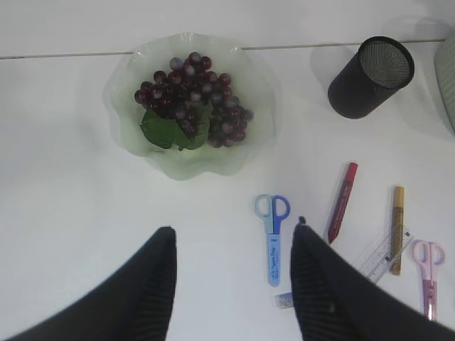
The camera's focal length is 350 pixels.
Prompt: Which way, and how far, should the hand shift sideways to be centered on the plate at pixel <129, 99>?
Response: 0.137m left

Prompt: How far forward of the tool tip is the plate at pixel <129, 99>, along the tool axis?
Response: 0.365m

